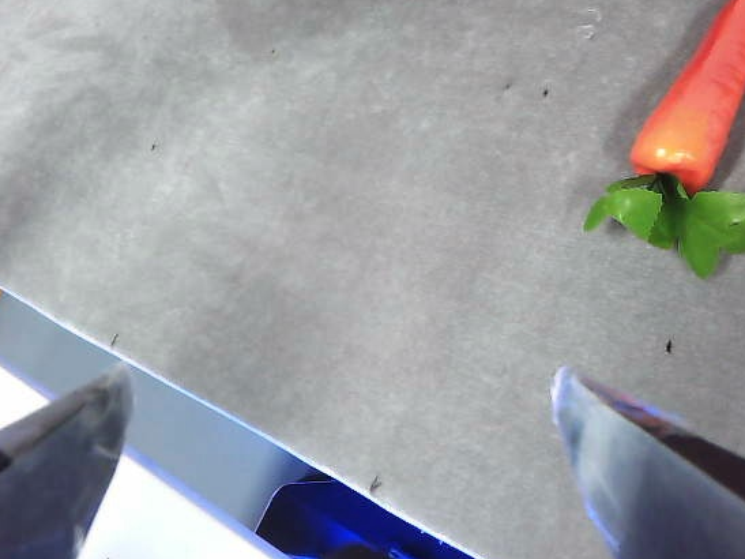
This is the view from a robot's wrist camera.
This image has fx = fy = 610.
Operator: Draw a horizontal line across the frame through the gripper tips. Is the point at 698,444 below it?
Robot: yes
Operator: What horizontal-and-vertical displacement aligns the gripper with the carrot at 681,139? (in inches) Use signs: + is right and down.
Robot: [6.2, -0.9]
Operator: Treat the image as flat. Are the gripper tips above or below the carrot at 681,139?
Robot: below
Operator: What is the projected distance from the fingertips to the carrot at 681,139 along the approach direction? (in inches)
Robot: 7.0
